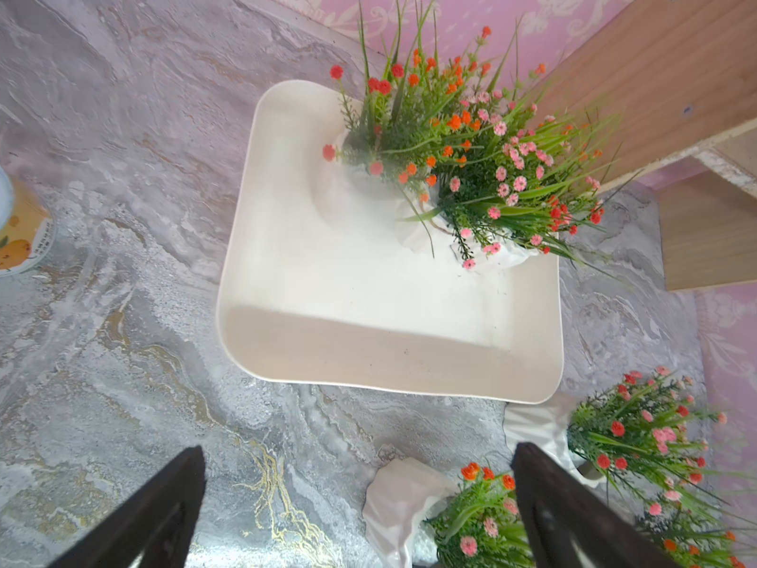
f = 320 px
The off-center distance of the pink-blossomed pot at column 407, row 488 from the gripper centerline is 1.6 in right.
Along where the gripper points, the separation between its tips and the pink-blossomed pot at column 407, row 488 is 4.5 in.
The up/down offset of the pink-blossomed pot at column 407, row 488 from the tool axis, in the gripper frame, is 7.8 in down.
